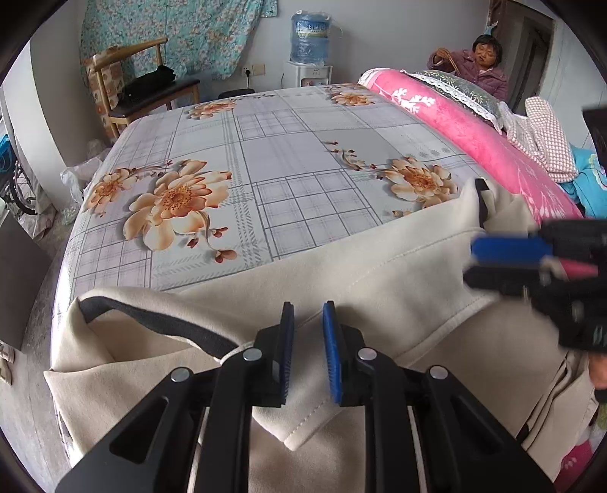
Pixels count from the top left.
What depth would a depth sensor at the camera report for the spot at (137, 102)? Report lengths in centimetres. Format: JSON
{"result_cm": 64.9}
For this image, determine the depth of the spot at (277, 137). Report lengths in centimetres. Format: JSON
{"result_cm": 28.1}
how far between the spot at (476, 166) and the spot at (137, 102)
Report lengths in centimetres. Format: JSON
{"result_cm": 117.9}
What's the straight distance from the spot at (281, 189) over to the spot at (458, 137)? Report lengths in centimetres. Format: JSON
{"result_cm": 37.1}
Measured from the camera, is the spot at (147, 205) farther than the spot at (476, 166)? Format: JSON
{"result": false}
30cm — is the spot at (370, 321) closer than that to the camera? Format: JSON
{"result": true}
